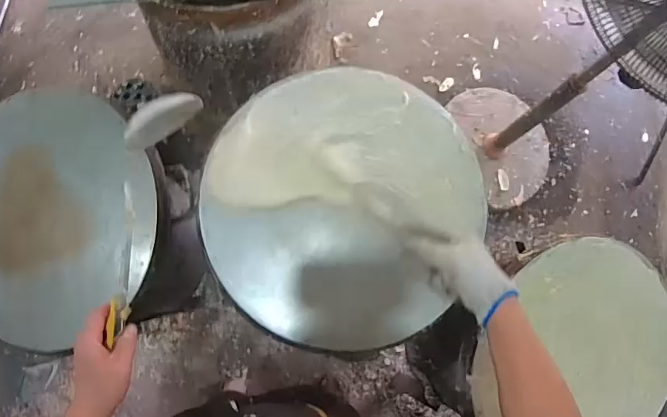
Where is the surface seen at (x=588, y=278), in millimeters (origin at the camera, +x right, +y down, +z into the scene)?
(375, 116, 631)

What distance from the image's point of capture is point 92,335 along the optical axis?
1.404 ft

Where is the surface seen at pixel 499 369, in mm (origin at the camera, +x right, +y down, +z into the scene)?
(176, 180, 475)

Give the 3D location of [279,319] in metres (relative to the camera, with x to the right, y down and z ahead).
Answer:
(-0.069, 0.144, 0.602)

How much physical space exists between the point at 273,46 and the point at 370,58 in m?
0.91

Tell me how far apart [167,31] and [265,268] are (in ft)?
1.31

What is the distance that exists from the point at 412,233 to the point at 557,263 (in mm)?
247

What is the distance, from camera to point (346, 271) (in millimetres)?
607

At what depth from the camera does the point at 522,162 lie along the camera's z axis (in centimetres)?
155.3

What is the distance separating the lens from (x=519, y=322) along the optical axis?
492 mm

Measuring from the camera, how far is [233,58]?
0.74 metres

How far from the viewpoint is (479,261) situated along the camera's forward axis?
0.54 m

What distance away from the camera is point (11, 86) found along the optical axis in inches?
56.25

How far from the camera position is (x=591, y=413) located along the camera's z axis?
2.040ft

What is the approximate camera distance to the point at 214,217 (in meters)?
0.62
